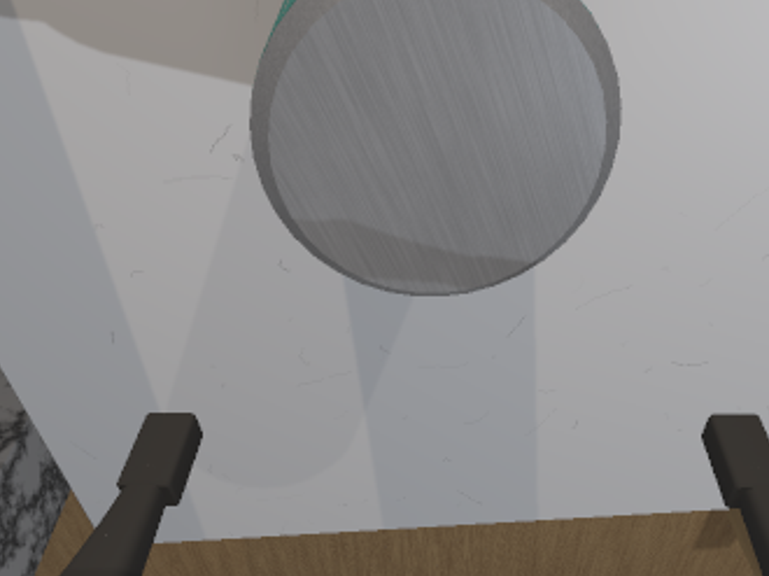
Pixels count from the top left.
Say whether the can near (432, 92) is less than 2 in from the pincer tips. no
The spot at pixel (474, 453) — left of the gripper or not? no
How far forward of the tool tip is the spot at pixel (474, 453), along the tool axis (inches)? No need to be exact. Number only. 5
